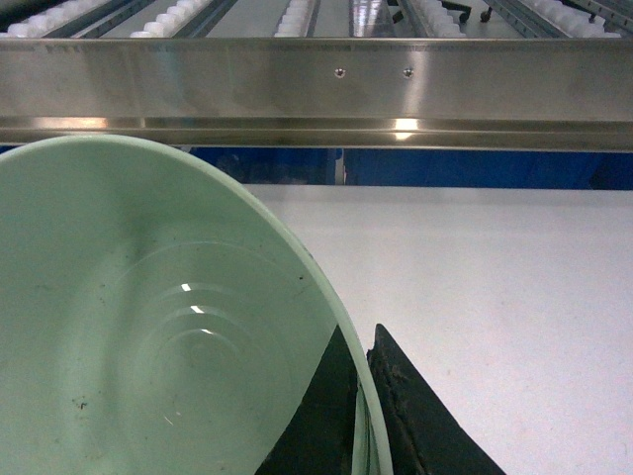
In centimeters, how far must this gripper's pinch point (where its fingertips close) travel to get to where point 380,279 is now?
29.9

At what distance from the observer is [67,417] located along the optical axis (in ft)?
0.379

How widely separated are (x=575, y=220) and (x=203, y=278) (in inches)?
18.33

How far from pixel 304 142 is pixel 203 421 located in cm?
31.5

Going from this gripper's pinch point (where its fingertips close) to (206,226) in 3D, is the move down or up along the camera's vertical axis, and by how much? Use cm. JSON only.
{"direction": "up", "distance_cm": 2.8}

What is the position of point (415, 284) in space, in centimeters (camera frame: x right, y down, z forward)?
(8.9, 3.9, 39.2)

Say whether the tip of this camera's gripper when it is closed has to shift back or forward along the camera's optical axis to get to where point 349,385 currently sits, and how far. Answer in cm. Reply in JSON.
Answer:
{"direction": "back", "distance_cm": 2.7}

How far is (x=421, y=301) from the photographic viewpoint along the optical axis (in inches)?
14.96

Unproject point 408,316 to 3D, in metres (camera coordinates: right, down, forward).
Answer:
(0.078, 0.067, 0.370)

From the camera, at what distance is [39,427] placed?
112mm

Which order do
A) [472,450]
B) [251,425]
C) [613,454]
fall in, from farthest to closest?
[613,454] > [251,425] > [472,450]

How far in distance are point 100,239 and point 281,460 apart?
0.268ft

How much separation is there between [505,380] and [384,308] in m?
0.119

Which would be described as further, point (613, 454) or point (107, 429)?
point (613, 454)

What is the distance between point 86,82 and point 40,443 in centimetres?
32.7

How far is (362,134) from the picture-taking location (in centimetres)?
38.0

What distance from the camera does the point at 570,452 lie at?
0.962 feet

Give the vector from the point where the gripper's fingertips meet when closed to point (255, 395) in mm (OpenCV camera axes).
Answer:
(-28, 19, 7)

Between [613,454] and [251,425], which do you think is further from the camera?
[613,454]

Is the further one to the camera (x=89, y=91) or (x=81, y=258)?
(x=89, y=91)

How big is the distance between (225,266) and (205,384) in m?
0.035

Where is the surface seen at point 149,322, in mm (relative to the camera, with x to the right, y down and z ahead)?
(-53, 23, 117)

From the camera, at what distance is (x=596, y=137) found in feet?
1.239

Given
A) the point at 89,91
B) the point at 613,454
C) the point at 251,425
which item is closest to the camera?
the point at 251,425

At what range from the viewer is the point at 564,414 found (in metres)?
0.311

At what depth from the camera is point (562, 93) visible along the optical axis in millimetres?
343

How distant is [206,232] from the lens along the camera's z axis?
0.103 metres
